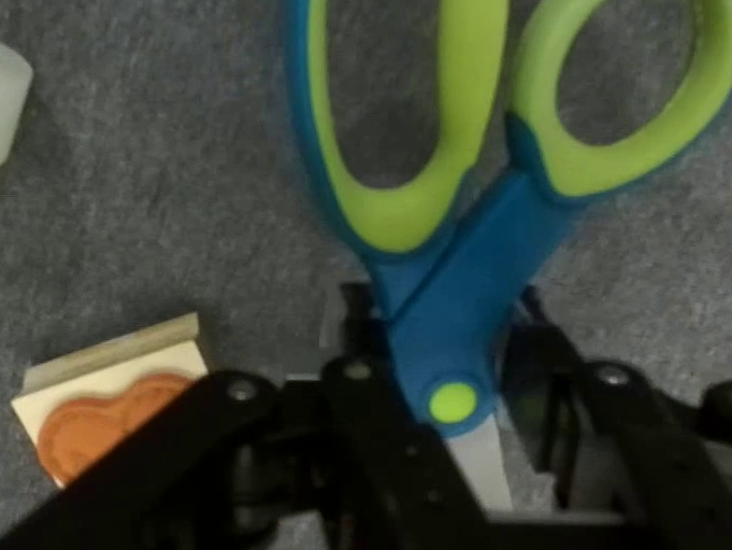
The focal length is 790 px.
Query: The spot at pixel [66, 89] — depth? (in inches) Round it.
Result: I'd estimate 7 inches.
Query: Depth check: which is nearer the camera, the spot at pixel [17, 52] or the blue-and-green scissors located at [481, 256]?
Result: The blue-and-green scissors located at [481, 256] is nearer the lens.
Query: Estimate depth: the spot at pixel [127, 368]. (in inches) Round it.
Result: It's about 8 inches away.
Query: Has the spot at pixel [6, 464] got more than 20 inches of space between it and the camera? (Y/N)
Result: N.
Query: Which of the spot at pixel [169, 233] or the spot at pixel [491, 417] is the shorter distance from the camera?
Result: It looks like the spot at pixel [491, 417] is nearer.
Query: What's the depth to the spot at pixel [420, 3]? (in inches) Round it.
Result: Roughly 7 inches.
